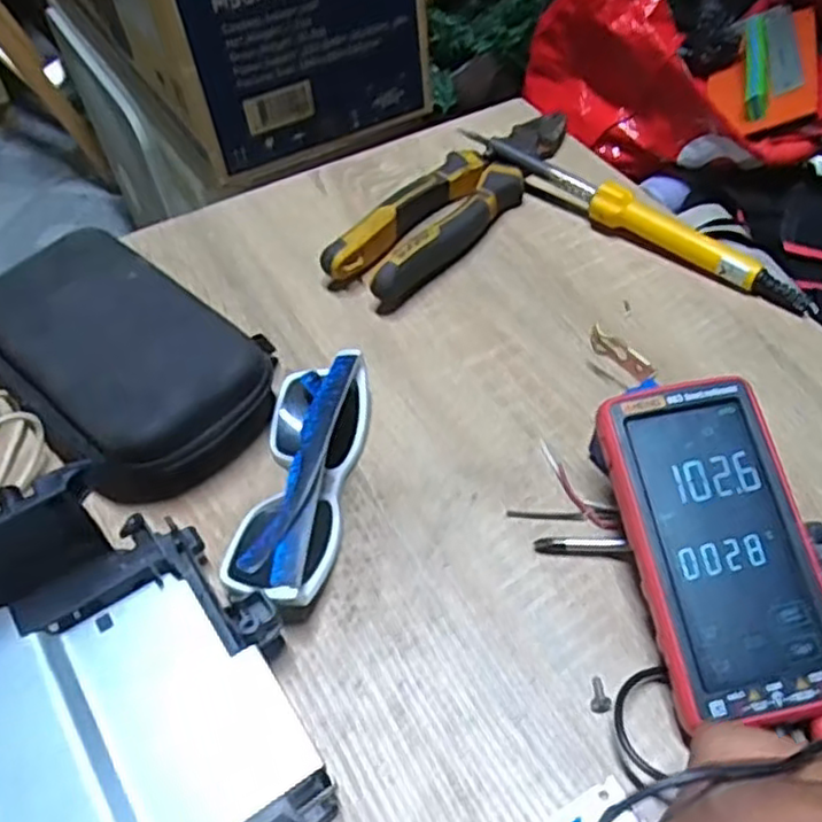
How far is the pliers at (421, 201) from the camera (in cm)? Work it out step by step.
Edges: (333, 289), (556, 113)
Real size across the view ≈ 19.7 cm
Apparent size = sqrt((556 - 333)^2 + (289 - 113)^2) = 284 px
Focal length ≈ 790 px
Depth = focal length * real size / apparent size = 790 * 19.7 / 284 = 54.8 cm
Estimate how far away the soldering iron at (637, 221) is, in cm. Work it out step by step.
Edges: (458, 129), (819, 310)
Real size across the view ≈ 26.8 cm
Apparent size = sqrt((819 - 458)^2 + (310 - 129)^2) = 404 px
Depth = focal length * real size / apparent size = 790 * 26.8 / 404 = 52.4 cm
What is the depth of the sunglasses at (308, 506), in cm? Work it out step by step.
Edges: (351, 349), (269, 601)
Real size across the view ≈ 12.9 cm
Apparent size = sqrt((351 - 269)^2 + (601 - 349)^2) = 265 px
Depth = focal length * real size / apparent size = 790 * 12.9 / 265 = 38.5 cm
